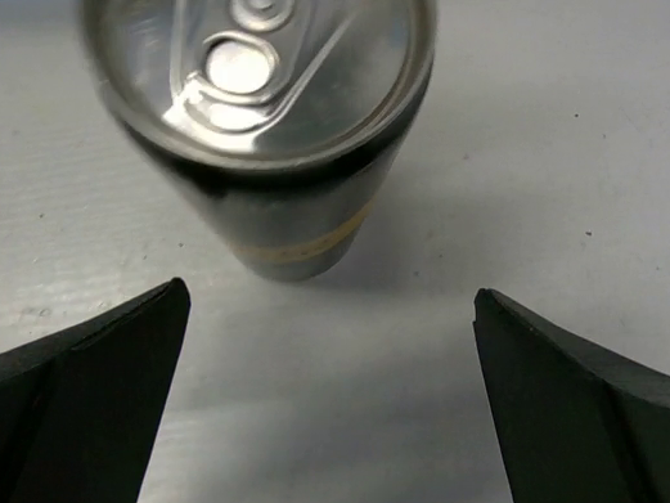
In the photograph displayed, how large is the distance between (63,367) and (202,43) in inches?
2.36

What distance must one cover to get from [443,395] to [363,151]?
164mm

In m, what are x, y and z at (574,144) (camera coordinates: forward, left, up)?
(0.240, -0.117, 0.052)

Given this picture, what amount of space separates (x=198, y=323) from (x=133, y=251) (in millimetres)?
41

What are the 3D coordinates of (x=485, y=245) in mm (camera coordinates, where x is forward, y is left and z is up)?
(227, -68, 3)

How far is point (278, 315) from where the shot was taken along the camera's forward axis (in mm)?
212

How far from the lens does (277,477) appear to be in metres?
0.201

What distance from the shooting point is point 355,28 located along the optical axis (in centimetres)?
7.6

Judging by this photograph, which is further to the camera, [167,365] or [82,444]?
[167,365]

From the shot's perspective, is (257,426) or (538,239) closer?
(257,426)

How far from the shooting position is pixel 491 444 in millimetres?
212

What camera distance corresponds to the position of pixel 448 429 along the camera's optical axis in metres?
0.211

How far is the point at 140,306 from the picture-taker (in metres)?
0.123

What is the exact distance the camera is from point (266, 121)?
0.234ft

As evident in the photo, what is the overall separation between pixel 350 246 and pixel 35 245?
0.423 feet

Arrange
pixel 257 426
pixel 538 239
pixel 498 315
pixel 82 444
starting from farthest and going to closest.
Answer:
1. pixel 538 239
2. pixel 257 426
3. pixel 498 315
4. pixel 82 444

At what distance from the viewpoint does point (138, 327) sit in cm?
11.8

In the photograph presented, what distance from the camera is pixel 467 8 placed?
247 mm

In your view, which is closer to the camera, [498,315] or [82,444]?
[82,444]

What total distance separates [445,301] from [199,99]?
170 millimetres

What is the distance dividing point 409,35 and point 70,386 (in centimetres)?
8.3

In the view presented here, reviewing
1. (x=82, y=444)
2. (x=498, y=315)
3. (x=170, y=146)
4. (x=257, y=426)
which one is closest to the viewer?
(x=170, y=146)

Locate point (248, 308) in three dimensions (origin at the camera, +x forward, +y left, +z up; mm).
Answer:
(212, 36, -23)
